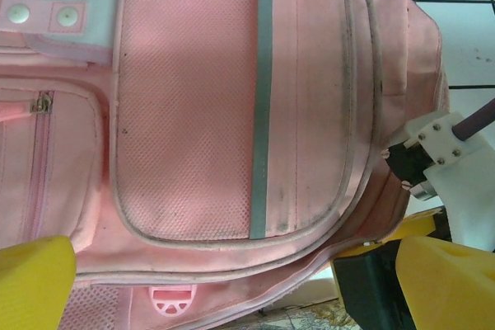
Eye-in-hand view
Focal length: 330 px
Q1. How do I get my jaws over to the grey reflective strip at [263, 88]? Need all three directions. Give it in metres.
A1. right: 0.019 m, up: 0.007 m, forward: 0.127 m

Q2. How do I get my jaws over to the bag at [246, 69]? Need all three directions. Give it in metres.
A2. right: 0.008 m, up: 0.016 m, forward: 0.136 m

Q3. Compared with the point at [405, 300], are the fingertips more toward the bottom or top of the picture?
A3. top

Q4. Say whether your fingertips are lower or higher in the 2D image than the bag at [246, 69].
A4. lower

